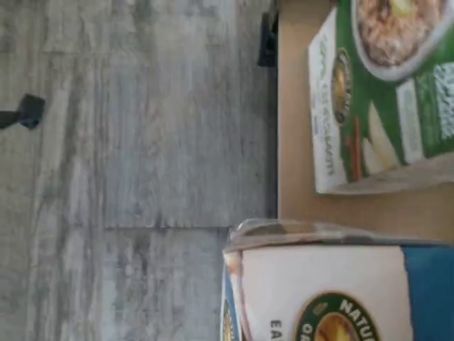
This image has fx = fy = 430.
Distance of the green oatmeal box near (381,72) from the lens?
~22.3cm
